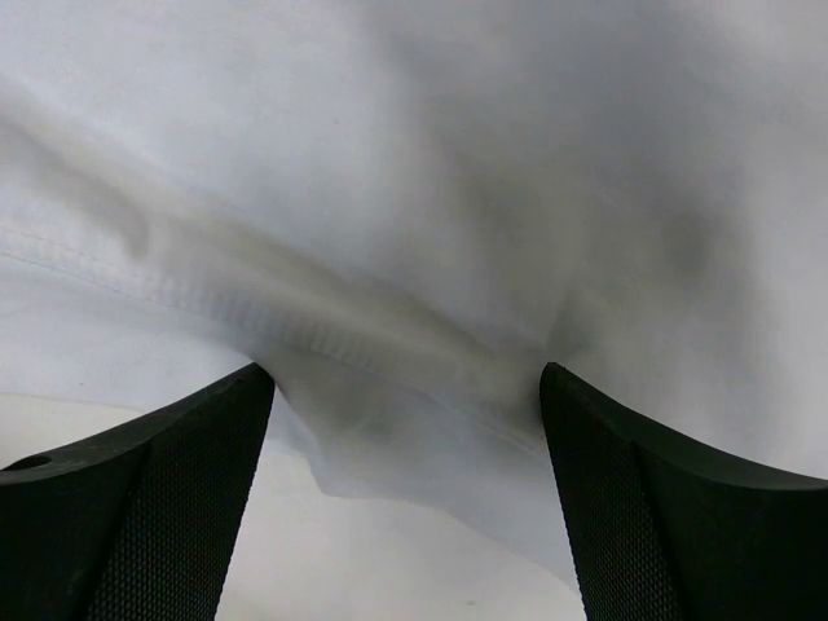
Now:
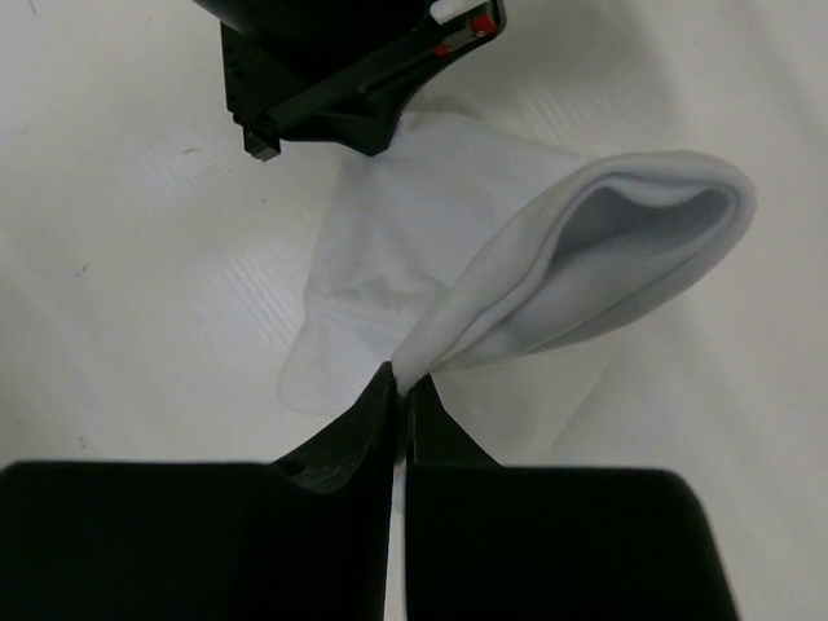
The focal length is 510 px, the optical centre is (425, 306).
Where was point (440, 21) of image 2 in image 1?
moved
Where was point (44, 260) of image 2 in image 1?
out of view
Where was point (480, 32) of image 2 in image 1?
moved
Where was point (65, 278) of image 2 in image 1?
out of view
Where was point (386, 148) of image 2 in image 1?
moved
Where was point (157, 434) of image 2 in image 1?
out of view
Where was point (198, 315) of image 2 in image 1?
out of view
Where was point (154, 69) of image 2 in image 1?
out of view
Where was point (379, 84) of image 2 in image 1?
moved
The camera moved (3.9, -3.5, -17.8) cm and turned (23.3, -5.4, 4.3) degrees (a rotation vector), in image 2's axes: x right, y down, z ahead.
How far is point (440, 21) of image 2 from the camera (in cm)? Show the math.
Match in image 1: it moved, so can't triangulate
Estimated depth ≈ 14.7 cm
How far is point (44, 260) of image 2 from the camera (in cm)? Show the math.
Match in image 1: out of view, so can't triangulate
Estimated depth ≈ 31.0 cm
